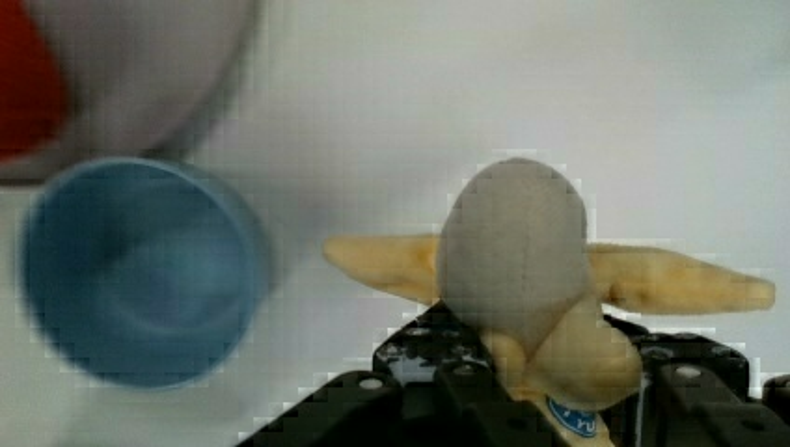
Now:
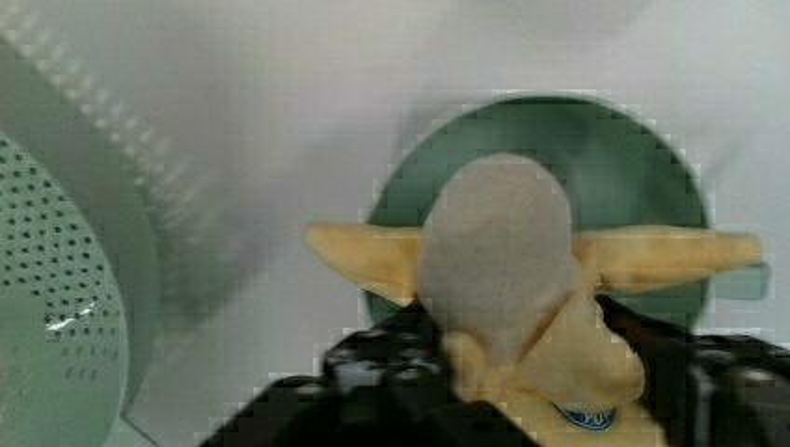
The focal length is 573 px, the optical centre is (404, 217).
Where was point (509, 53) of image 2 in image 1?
out of view
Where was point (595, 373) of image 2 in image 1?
moved
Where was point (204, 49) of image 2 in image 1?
out of view
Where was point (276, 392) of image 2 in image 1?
on the gripper
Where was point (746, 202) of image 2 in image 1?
out of view
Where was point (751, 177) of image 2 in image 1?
out of view
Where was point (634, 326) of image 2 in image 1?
on the gripper
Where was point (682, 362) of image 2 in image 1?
on the gripper
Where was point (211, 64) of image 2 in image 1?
out of view
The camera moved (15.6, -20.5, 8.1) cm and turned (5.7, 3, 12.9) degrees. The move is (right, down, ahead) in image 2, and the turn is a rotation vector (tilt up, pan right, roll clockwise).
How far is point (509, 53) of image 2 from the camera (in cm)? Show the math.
Same point in image 1: out of view, so can't triangulate
Estimated depth: about 27.8 cm
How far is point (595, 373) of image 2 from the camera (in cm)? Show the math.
Same point in image 1: it moved, so can't triangulate
Estimated depth: about 13.8 cm
